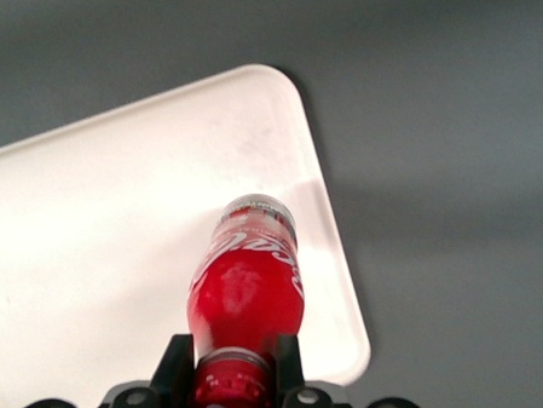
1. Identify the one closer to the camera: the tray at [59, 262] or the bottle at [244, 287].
bottle
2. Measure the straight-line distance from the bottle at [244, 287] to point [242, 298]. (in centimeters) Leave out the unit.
0.5
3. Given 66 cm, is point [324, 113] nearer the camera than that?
yes
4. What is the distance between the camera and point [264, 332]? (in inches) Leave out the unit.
6.1
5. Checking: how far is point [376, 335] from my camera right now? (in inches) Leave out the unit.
14.8
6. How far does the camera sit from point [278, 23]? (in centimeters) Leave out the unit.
33.5
